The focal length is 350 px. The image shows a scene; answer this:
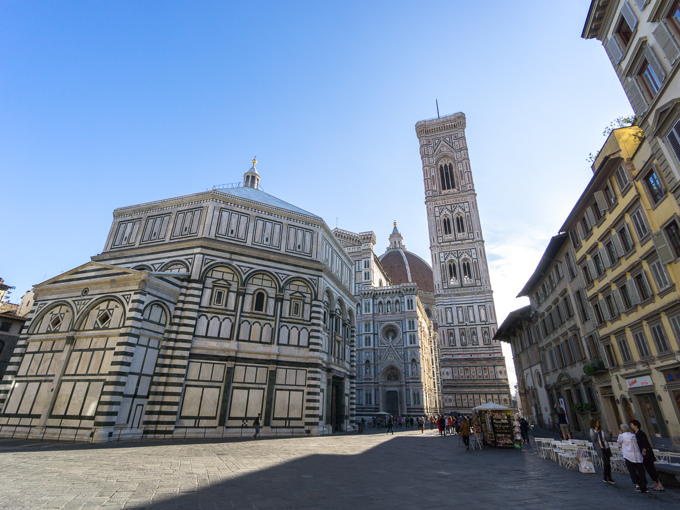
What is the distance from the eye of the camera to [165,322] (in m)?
20.0

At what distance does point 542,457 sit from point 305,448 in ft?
30.4

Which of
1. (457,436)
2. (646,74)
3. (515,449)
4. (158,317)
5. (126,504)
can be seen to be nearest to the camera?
(126,504)

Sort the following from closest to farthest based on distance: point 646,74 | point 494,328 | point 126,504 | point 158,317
point 126,504
point 646,74
point 158,317
point 494,328

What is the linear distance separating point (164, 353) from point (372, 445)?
1213 centimetres

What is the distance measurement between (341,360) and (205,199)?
15388 millimetres

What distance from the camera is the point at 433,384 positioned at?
64.4 meters

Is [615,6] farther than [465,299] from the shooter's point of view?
No

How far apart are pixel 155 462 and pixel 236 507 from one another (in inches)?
224

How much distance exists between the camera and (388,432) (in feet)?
97.2

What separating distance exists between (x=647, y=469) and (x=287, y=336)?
1792cm

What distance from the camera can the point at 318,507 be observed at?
5.98 m

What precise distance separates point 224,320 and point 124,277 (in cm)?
582

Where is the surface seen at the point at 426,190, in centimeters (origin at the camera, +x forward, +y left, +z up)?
(6451, -1590, 1192)

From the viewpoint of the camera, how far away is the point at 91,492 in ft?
21.7

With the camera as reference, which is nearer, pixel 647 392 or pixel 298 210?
pixel 647 392

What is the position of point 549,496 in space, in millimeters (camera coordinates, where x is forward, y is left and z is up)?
(7132, -4294, -4944)

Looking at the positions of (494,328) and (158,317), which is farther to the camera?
(494,328)

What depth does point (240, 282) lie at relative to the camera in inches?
884

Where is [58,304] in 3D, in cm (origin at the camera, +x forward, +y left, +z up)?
(1982, 1566, -276)

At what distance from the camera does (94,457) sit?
11098 millimetres

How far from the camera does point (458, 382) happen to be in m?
51.2

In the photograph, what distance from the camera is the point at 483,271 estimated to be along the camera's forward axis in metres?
55.7
